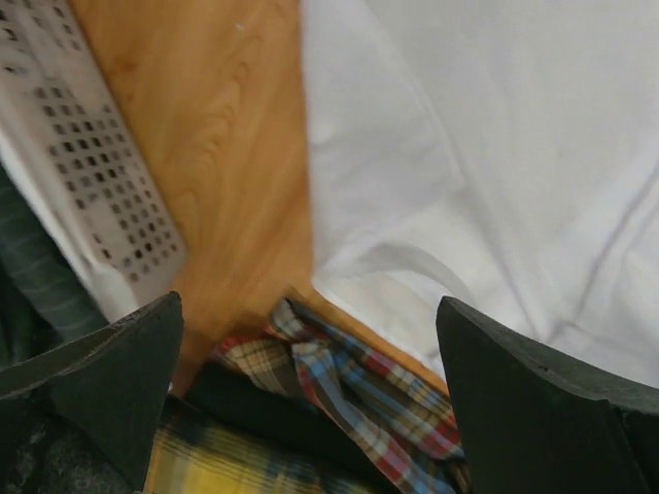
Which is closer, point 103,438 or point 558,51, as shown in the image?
point 103,438

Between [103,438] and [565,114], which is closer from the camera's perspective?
[103,438]

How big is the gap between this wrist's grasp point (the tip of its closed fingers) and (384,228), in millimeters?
140

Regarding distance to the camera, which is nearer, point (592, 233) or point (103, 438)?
point (103, 438)

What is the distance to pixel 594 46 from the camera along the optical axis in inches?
8.07

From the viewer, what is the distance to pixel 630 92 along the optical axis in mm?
206

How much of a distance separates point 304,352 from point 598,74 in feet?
0.72

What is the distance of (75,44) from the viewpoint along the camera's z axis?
0.28 meters

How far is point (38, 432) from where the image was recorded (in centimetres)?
6.8

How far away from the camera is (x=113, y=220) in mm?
269

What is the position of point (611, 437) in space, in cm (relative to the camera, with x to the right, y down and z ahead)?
(4.0, 2.7, 6.4)

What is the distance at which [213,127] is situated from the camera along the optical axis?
0.30 m

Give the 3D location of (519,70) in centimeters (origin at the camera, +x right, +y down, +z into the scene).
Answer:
(9.3, -8.6, 22.0)

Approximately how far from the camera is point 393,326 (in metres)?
0.30

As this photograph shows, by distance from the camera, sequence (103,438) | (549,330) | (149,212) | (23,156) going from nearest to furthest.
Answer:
(103,438), (23,156), (549,330), (149,212)

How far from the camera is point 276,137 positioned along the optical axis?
28.2cm

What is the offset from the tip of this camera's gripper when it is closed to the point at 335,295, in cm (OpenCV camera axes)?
(1.0, 1.5, 16.4)

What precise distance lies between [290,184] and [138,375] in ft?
0.66

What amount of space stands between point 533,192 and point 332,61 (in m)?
0.13

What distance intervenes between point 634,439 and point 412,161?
210 mm

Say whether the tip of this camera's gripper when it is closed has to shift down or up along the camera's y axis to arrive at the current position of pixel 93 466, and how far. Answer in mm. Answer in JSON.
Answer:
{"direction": "down", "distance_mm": 24}

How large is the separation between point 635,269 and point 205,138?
0.27 meters

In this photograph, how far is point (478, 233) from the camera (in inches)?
10.17

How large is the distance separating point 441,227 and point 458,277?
33mm

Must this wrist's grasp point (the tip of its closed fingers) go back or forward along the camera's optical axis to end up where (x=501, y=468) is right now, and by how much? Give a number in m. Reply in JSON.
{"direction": "back", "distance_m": 0.050}

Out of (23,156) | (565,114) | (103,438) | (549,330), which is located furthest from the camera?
(549,330)

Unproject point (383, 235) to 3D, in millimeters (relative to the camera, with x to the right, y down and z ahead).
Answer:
(34, -7, 281)
